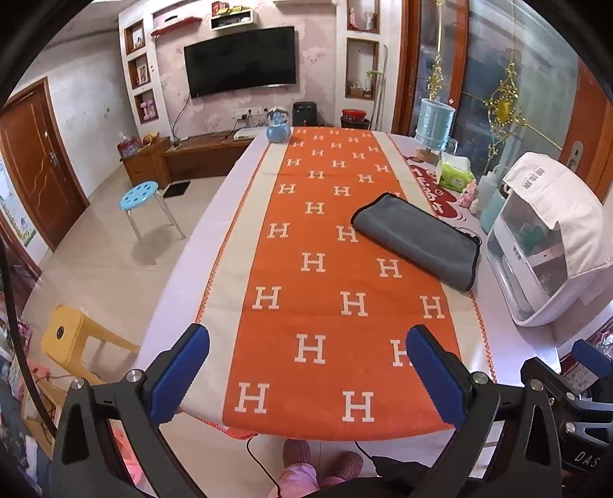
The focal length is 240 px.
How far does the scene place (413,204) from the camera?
23.23 inches

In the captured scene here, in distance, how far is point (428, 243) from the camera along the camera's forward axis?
0.471 meters

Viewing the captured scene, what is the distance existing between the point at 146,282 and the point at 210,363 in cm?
142.2

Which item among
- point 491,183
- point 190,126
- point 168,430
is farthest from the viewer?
point 190,126

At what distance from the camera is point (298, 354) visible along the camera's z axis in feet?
1.101

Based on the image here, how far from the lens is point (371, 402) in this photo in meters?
0.281

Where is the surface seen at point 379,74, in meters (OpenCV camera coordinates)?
(0.670, -1.675, 1.570)

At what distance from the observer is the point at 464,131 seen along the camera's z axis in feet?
2.430

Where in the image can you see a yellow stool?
(73, 341)

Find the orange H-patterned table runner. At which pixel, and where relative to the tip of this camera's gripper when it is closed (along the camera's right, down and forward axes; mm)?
(318, 268), offset (26, -17, 315)

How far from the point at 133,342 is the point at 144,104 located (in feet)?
8.110

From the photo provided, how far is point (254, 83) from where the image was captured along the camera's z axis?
175.0 centimetres

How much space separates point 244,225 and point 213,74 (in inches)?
85.66

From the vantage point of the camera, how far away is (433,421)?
24.8cm

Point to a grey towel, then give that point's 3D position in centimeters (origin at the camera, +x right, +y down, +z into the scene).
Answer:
[418,239], at (24.8, -4.3, 47.6)

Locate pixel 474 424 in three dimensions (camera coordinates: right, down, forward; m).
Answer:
(0.052, 0.050, 0.044)

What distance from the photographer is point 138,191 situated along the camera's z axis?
126.2 cm

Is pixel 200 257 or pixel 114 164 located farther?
pixel 114 164

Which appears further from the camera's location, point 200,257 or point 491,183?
point 491,183

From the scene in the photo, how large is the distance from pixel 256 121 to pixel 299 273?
2234 mm

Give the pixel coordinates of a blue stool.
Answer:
(140, 195)
